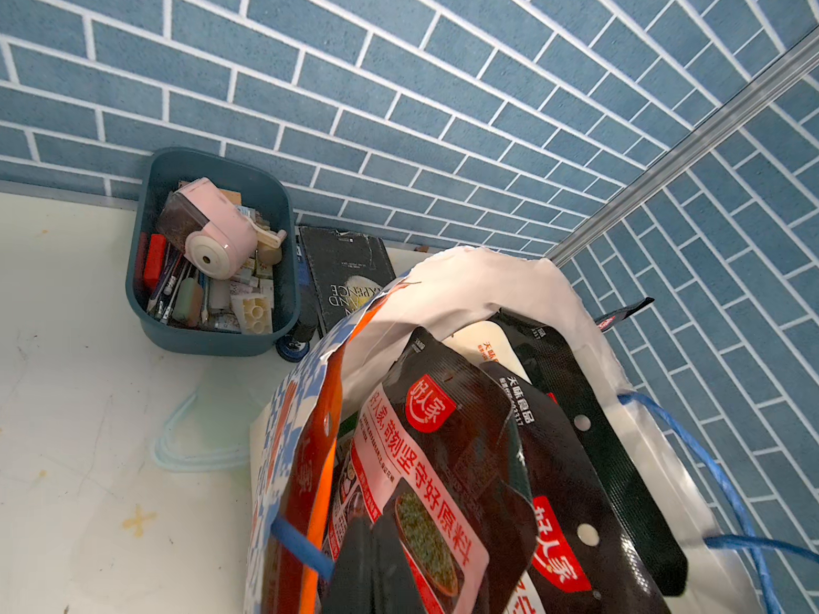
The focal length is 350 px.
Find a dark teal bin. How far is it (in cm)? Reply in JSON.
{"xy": [177, 164], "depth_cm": 42.7}
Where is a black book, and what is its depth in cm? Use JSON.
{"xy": [345, 256], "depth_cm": 52.7}
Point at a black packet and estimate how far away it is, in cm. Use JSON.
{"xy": [555, 376], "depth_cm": 23.3}
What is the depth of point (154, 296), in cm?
36.1
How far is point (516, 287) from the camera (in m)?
0.233
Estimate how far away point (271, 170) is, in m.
0.483
